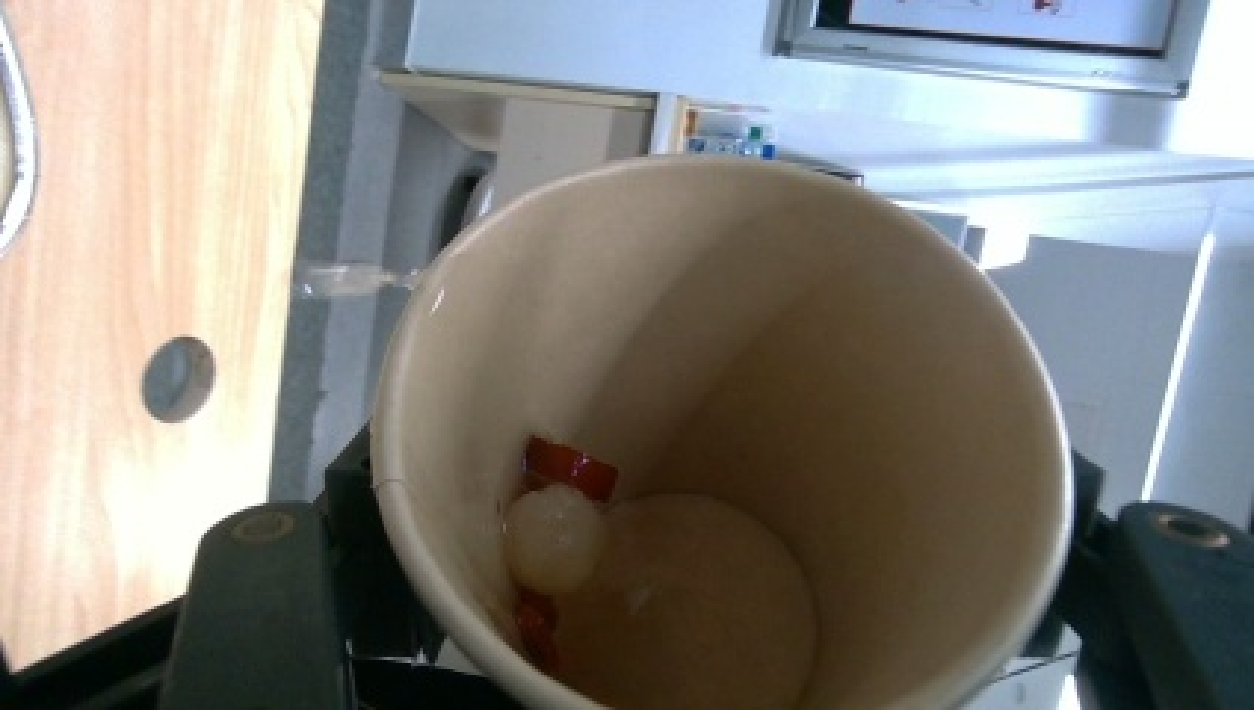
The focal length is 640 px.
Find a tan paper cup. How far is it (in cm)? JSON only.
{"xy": [702, 318], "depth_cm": 11.7}
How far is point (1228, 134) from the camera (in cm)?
131.5
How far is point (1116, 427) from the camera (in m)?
2.169
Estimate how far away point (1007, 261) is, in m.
2.175
